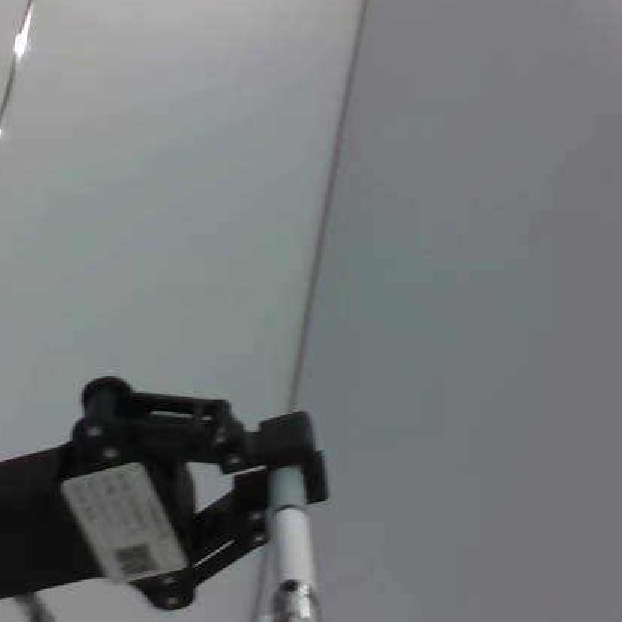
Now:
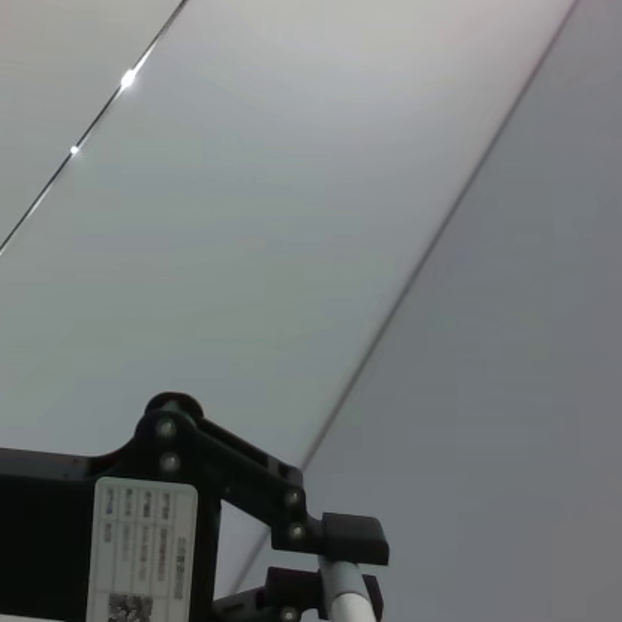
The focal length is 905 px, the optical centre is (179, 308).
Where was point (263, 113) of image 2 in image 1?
[154, 34]
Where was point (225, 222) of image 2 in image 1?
[158, 148]
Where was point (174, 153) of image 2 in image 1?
[88, 104]
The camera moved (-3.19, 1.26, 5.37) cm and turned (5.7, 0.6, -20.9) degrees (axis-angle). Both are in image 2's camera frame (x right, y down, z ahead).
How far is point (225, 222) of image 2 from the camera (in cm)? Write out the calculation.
Match in image 1: (158, 148)
Lens distortion: small
Corrected for the turn = (158, 148) rotated by (-5.7, -0.6, 20.9) degrees = (191, 239)
Parallax in x = 191 - 225 = -34 px
Pixels from centre = 191 - 179 = 12 px
Depth = (focal length · move right - pixels from centre · move ahead) / parallax = (905 · (-3.19) - 12 · 5.37) / (-34) = (-2886.95 - 64.44) / (-34) = -2951.39 / (-34) = 86.8 cm
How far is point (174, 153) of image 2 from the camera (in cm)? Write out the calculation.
Match in image 1: (88, 104)
Lens distortion: small
Corrected for the turn = (88, 104) rotated by (-5.7, -0.6, 20.9) degrees = (142, 175)
Parallax in x = 142 - 174 = -32 px
Pixels from centre = 142 - 179 = -37 px
Depth = (focal length · move right - pixels from centre · move ahead) / parallax = (905 · (-3.19) - (-37) · 5.37) / (-32) = (-2886.95 - (-198.69)) / (-32) = -2688.26 / (-32) = 84.0 cm
